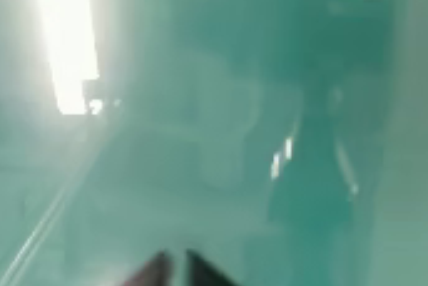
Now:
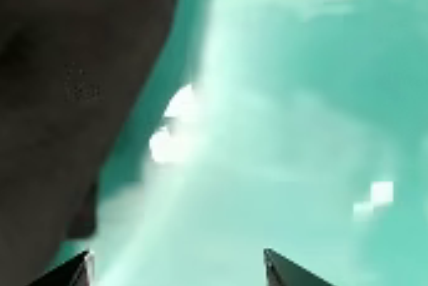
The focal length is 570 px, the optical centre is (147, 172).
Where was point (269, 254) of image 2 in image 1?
on the gripper
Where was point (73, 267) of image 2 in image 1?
on the gripper
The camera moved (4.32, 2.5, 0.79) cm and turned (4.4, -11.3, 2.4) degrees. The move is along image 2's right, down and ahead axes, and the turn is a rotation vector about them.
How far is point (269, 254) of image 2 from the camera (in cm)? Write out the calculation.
Match in image 1: it moves with the camera, so can't triangulate
Depth by eye ≈ 15.8 cm
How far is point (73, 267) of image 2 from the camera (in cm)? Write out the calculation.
Match in image 1: it moves with the camera, so can't triangulate
Depth by eye ≈ 15.0 cm
